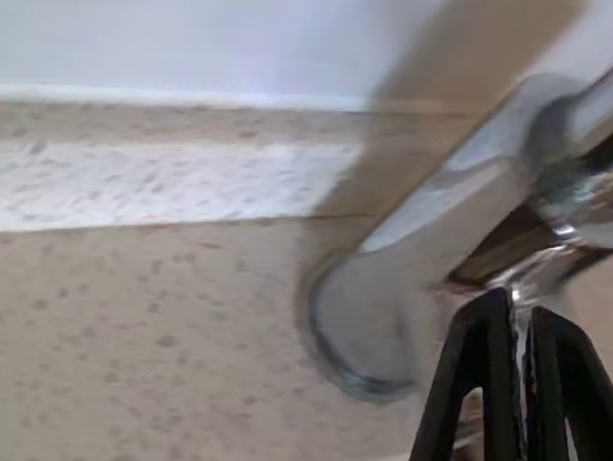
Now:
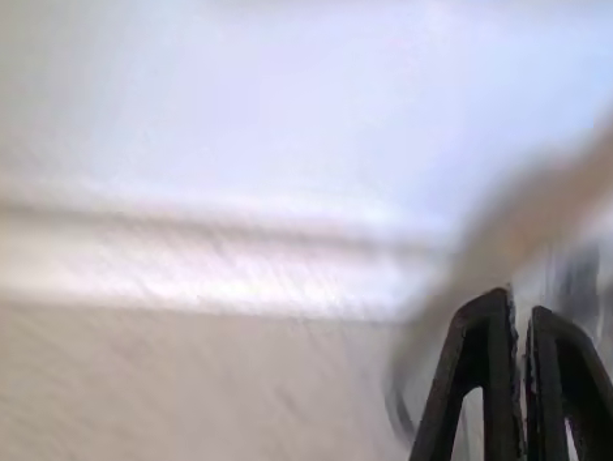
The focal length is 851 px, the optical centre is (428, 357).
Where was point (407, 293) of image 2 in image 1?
[306, 178]
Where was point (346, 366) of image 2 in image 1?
[237, 284]
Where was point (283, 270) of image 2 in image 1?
[142, 177]
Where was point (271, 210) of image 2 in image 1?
[108, 93]
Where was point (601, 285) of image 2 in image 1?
[569, 148]
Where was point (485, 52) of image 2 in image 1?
out of view
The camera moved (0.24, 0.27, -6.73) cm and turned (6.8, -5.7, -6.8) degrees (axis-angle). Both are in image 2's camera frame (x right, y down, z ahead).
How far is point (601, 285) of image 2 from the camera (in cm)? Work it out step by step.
Same point in image 1: (569, 148)
Lens distortion: small
Without the rotation = (569, 148) rotated by (-6.8, 5.7, 6.8) degrees = (672, 272)
Parallax in x = 672 - 601 = 71 px
Pixels from centre = 672 - 428 = 244 px
Depth = (focal length * move right - pixels from centre * move ahead) / parallax = (851 * 0.24 - 244 * (-6.73)) / 71 = (204.24 - (-1642.12)) / 71 = 1846.36 / 71 = 26.0 cm
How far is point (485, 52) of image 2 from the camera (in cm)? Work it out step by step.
Same point in image 1: out of view, so can't triangulate
Estimated depth ~ 23.7 cm
